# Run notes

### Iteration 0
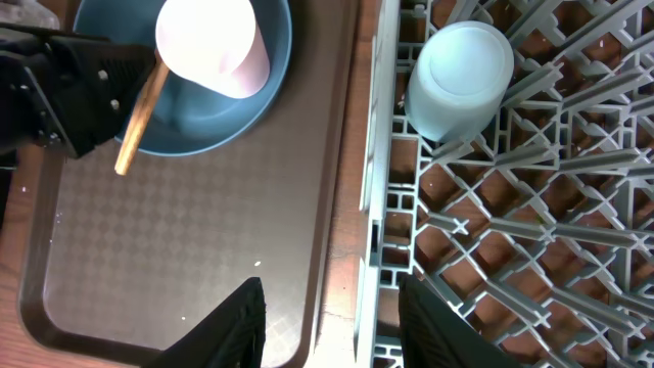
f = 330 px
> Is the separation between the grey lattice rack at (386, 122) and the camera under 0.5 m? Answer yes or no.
yes
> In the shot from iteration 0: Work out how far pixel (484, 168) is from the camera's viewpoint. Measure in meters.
0.291 m

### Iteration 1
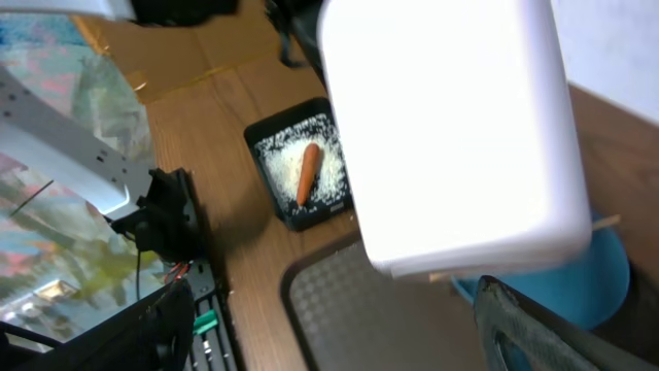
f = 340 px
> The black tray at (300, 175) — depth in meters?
0.595 m
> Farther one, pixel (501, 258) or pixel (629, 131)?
pixel (629, 131)
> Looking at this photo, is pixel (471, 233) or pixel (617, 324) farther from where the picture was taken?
pixel (617, 324)
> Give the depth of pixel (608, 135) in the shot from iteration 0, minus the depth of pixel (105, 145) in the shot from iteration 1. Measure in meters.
-0.137 m
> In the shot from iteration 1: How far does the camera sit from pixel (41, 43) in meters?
0.749 m
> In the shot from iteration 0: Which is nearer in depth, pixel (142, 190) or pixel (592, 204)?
pixel (592, 204)
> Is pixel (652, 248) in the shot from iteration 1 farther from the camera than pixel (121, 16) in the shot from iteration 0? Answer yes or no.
yes
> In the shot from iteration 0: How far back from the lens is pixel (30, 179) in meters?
0.347 m
